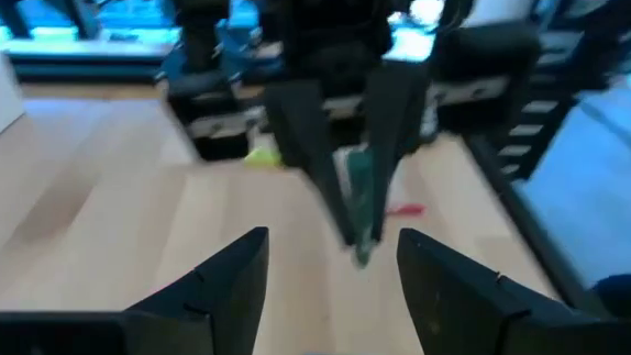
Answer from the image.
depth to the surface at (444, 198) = 38 centimetres
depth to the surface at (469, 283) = 7 centimetres
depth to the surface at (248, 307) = 8 centimetres
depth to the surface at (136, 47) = 60 centimetres
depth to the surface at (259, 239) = 9 centimetres
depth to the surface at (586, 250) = 142 centimetres
